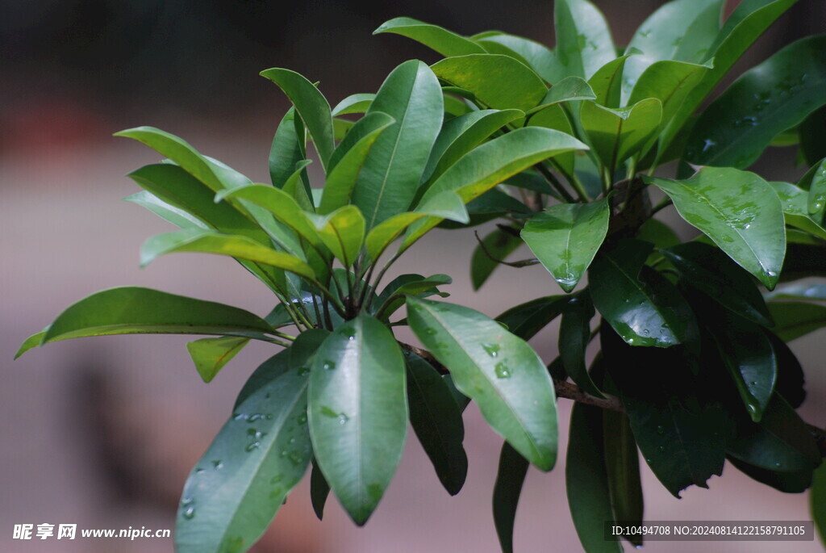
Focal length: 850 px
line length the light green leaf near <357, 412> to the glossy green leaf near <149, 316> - 11.3 cm
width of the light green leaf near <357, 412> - 3.9 cm
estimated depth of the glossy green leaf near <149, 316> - 38.5 cm
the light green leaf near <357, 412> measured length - 8.4 cm
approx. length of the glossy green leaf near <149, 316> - 11.0 cm
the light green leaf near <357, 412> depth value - 34.0 cm
